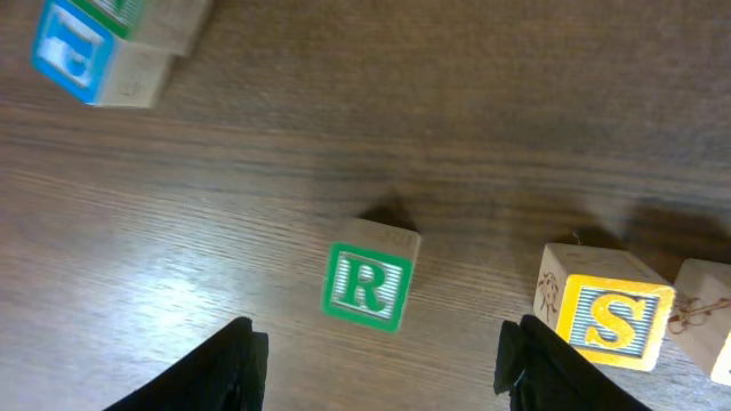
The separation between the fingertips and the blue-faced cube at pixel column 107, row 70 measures 0.132 m.
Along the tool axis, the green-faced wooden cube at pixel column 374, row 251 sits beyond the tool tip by 0.039 m.
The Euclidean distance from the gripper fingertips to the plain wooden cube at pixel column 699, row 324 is 0.115 m.
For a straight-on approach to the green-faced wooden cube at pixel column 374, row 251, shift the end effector 0.004 m to the right and 0.002 m up.
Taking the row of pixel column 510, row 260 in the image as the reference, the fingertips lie below it.
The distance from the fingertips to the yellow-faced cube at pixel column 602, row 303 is 0.079 m.
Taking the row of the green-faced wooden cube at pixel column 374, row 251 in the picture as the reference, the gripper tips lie below it.
